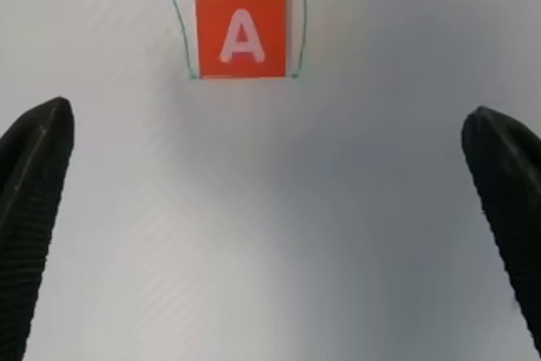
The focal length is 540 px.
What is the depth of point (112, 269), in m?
0.236
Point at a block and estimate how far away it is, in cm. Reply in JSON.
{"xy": [241, 12], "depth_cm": 17.9}
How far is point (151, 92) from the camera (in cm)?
20.6
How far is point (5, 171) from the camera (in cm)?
10.1
